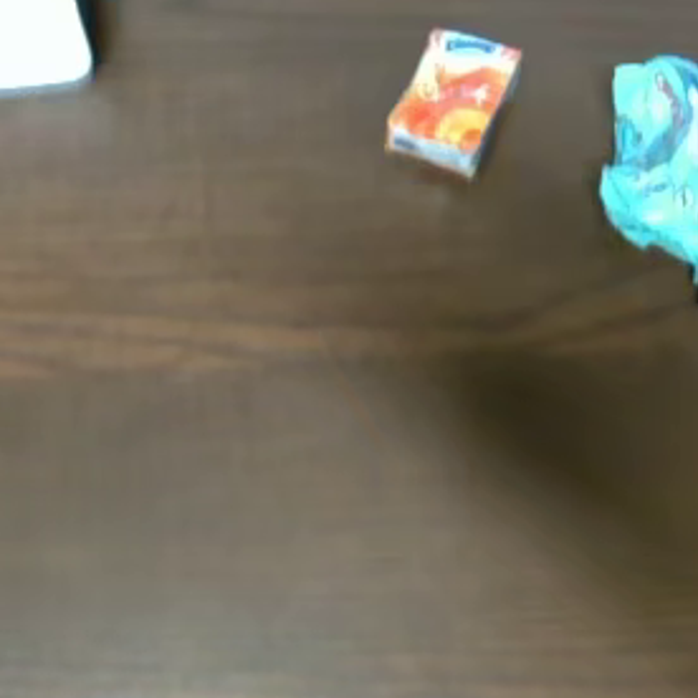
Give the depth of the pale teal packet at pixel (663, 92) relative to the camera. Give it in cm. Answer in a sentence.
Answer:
From the viewpoint of this photo, the pale teal packet at pixel (663, 92) is 41.8 centimeters away.
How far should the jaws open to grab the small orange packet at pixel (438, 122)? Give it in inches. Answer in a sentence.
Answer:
From the image, the width of the small orange packet at pixel (438, 122) is estimated at 1.9 inches.
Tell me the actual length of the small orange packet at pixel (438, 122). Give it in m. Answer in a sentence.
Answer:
Based on the photo, the length of the small orange packet at pixel (438, 122) is estimated at 0.075 meters.
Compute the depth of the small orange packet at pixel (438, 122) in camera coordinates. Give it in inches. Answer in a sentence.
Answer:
Along the camera's viewing axis, the small orange packet at pixel (438, 122) is 17.0 inches out.
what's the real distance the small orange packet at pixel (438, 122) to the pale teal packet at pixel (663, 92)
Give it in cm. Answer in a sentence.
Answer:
The vector from the small orange packet at pixel (438, 122) to the pale teal packet at pixel (663, 92) has a length of 11.5 centimeters.
